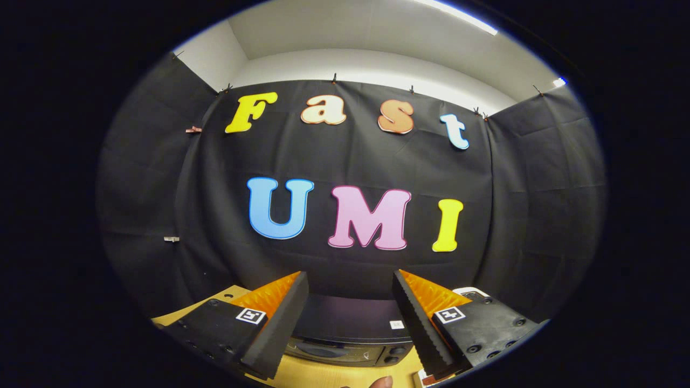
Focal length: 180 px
Question: Depth-wise, how much farther is the point at x=371, y=265 than the small pale sticker at x=397, y=324?
1) 0.221m
2) 0.115m
3) 0.425m
Answer: 3)

Question: What's the 3D distance the point at x=211, y=121 to the small pale sticker at x=397, y=324?
1) 0.908m
2) 2.539m
3) 1.518m
4) 0.543m
Answer: 3)

Question: How far away from the viewer does the point at x=349, y=271 sit?
1) 0.391m
2) 0.734m
Answer: 2)

Question: What's the camera depth reading for the point at x=447, y=139?
1) 0.838m
2) 2.610m
3) 1.224m
4) 1.787m
Answer: 1)

Question: Is the point at x=447, y=126 or the point at x=369, y=291 the nearer one?
1) the point at x=447, y=126
2) the point at x=369, y=291
Answer: 2)

